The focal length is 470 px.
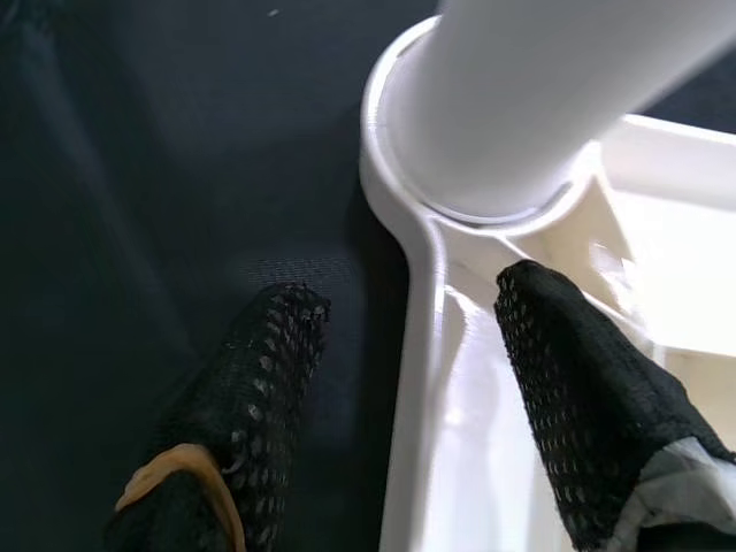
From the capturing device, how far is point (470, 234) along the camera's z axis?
11.2 centimetres

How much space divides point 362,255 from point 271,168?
37 millimetres

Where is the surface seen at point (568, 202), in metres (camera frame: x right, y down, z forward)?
(0.053, -0.018, 0.122)

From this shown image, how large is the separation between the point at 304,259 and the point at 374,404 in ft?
0.151

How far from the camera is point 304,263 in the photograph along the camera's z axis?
0.136 m

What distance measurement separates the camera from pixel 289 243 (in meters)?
0.136

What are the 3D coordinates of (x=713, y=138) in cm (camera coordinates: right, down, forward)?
(8.4, -3.2, 11.4)

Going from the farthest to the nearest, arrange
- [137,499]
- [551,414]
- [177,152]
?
[177,152], [551,414], [137,499]

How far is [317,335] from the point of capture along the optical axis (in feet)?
0.317

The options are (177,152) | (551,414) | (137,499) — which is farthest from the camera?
(177,152)

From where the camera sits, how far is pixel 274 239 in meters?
0.136

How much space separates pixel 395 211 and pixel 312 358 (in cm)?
4.4

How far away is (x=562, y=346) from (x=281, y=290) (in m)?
0.051

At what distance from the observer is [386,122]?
0.382 feet

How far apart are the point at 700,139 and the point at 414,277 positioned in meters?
0.077

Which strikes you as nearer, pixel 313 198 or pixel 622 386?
pixel 622 386

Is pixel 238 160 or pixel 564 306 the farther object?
pixel 238 160

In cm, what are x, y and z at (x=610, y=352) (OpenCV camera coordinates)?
(3.5, 1.2, 6.8)

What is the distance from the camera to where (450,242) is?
0.123 metres

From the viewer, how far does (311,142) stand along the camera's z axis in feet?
0.464

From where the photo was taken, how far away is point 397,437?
0.113 m

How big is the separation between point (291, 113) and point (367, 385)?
0.084 metres

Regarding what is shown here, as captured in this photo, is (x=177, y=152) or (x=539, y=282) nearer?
(x=539, y=282)
